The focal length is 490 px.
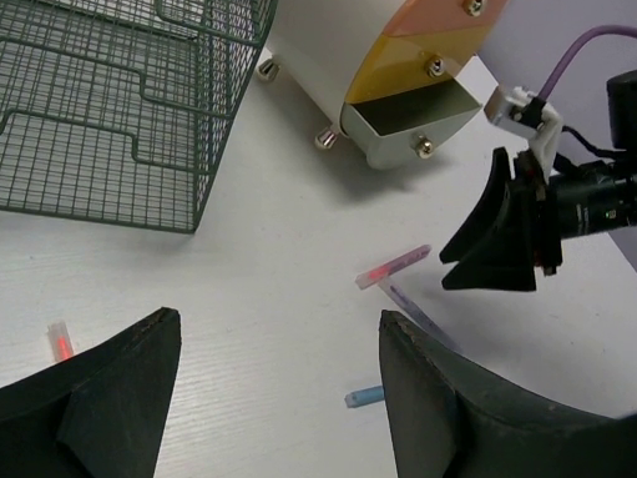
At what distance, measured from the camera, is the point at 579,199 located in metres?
0.398

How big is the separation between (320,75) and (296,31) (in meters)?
0.055

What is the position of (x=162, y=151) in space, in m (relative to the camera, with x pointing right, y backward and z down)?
(-0.161, -0.504, -0.090)

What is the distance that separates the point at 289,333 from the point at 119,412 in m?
0.354

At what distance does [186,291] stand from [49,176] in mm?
165

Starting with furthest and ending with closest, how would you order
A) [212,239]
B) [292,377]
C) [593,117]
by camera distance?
[593,117] > [212,239] > [292,377]

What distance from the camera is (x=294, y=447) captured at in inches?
15.27

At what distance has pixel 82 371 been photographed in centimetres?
9.0

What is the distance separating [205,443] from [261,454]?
0.149ft

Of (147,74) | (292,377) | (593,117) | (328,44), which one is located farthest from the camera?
(593,117)

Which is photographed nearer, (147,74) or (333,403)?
(333,403)

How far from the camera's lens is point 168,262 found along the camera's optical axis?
0.436m

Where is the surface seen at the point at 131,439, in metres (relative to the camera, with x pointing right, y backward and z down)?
(-0.041, -0.102, 0.044)

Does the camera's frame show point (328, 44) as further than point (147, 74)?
No

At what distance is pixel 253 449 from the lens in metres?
0.373

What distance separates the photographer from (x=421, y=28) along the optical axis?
483mm

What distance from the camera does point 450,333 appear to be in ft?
1.723

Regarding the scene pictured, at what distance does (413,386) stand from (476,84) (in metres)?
0.884

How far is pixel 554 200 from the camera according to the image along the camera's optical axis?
0.399 meters

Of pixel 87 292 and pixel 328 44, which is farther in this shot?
pixel 328 44

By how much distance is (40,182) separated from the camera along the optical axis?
16.87 inches

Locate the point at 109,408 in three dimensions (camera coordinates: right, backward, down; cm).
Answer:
(-4.0, -9.0, 3.3)

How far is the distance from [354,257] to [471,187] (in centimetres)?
25.5
